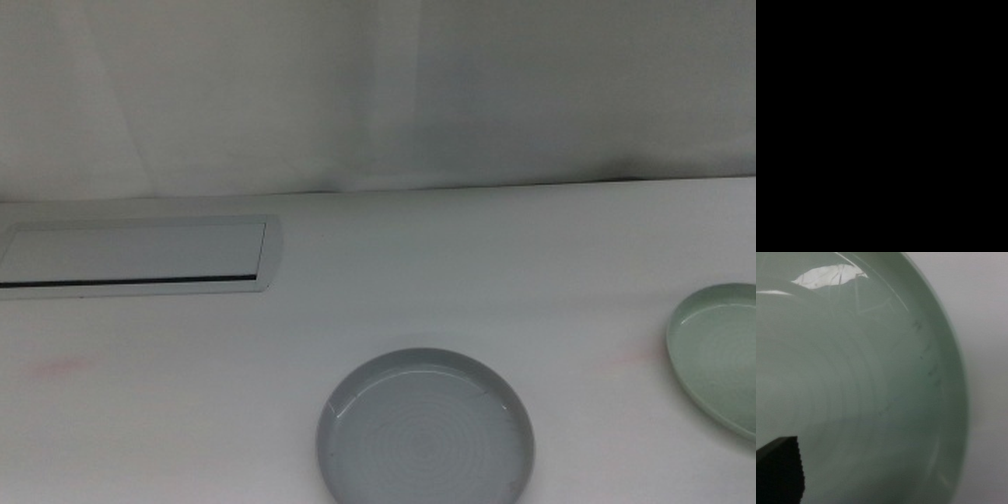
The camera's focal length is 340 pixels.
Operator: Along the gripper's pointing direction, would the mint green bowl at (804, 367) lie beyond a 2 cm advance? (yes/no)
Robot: Yes
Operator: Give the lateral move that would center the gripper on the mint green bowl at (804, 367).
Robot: Left 6.6 cm
